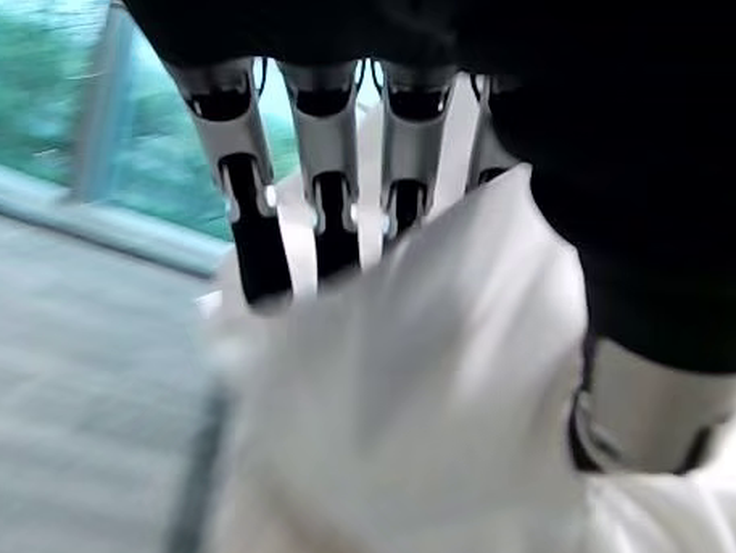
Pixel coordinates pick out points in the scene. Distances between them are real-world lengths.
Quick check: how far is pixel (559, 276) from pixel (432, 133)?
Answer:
4.8 cm.
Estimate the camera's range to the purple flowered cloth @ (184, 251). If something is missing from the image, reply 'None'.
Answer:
None
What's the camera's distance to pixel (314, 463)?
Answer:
11.4 cm.
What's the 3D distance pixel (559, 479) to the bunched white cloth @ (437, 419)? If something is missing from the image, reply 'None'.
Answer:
2.8 cm.
